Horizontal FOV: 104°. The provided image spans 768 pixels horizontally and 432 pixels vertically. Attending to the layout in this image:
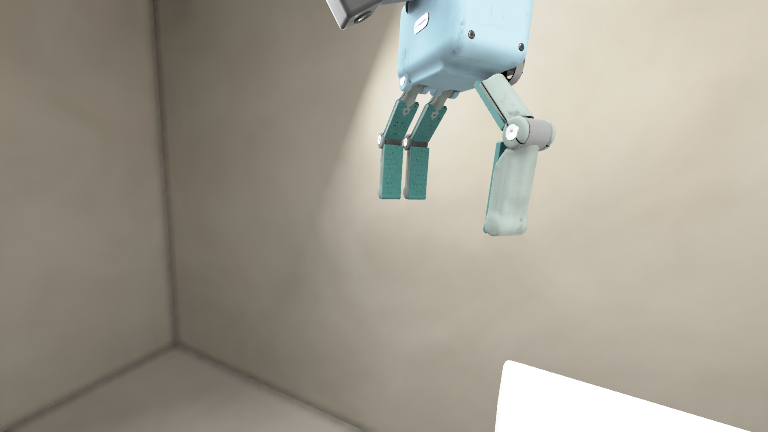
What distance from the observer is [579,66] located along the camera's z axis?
0.71m

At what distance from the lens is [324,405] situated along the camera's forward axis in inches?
47.04

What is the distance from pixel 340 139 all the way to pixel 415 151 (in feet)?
2.52

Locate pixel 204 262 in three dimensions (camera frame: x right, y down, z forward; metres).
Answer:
(-0.811, 0.210, 1.371)

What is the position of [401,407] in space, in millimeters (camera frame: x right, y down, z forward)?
(60, 661, 1048)

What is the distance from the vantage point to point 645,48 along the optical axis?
658 millimetres

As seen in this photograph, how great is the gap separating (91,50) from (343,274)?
48.65 inches

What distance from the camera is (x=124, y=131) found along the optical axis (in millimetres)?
1237

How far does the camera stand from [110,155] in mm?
1206

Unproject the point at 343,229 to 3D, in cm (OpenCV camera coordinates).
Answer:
(-13.9, 4.6, 104.1)

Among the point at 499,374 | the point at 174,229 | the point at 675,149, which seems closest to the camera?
the point at 675,149

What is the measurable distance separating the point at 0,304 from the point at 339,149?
4.001 feet

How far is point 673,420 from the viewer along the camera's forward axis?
0.578 ft

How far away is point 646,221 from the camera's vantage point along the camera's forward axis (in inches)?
27.54

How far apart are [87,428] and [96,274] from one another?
0.55m

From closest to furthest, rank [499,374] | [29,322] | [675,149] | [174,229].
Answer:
[675,149] < [499,374] < [29,322] < [174,229]

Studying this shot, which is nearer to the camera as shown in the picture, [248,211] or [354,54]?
[354,54]

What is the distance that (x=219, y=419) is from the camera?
1138mm

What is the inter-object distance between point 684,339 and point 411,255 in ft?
2.22

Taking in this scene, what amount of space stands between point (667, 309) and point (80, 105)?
1.91 metres

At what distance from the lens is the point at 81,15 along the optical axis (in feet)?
3.53

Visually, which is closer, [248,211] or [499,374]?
[499,374]
